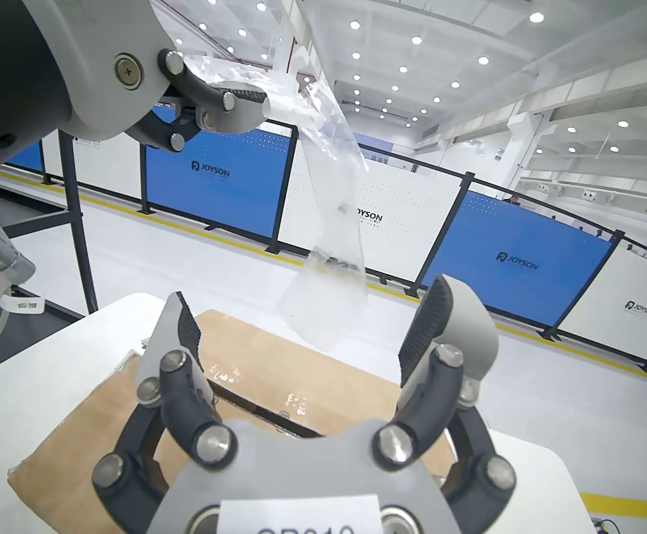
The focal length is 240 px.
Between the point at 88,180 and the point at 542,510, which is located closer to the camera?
the point at 542,510

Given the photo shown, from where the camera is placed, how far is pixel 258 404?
223 mm

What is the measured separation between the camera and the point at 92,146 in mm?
2395

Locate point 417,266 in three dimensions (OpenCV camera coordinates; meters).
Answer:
(0.998, -0.033, 2.309)

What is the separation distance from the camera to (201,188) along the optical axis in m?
2.47

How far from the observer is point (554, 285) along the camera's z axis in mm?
2069

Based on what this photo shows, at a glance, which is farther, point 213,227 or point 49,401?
point 213,227

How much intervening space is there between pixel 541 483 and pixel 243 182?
2.55 metres

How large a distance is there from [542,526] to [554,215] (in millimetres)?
2515

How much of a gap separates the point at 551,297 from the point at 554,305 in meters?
0.09

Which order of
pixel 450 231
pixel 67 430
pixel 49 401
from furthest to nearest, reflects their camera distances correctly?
pixel 450 231 → pixel 49 401 → pixel 67 430

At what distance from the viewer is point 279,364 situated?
28.1cm

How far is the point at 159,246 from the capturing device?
6.689 feet

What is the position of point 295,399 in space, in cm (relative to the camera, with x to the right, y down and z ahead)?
(-1.6, 12.5, 24.1)

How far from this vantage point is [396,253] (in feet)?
7.57

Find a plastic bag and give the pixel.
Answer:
(331, 228)

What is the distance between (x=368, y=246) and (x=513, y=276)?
1.34 metres

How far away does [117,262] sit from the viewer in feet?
5.53
